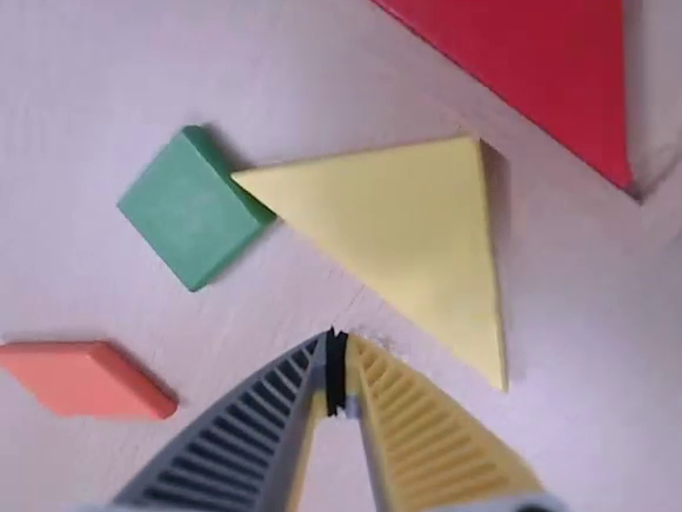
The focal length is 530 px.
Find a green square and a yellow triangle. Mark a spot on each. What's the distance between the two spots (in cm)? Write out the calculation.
Green square: at (188, 205), depth ≈ 15.7 cm
Yellow triangle: at (407, 235), depth ≈ 14.8 cm
Gap across the image ≈ 6.4 cm
Depth gap = 15.7 - 14.8 = 0.9 cm
Distance = sqrt(gap across the image^2 + depth gap^2) = sqrt(6.4^2 + 0.9^2) = 6.5 cm
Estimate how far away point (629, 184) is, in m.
0.132
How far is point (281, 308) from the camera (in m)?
0.169
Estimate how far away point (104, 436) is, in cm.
21.2
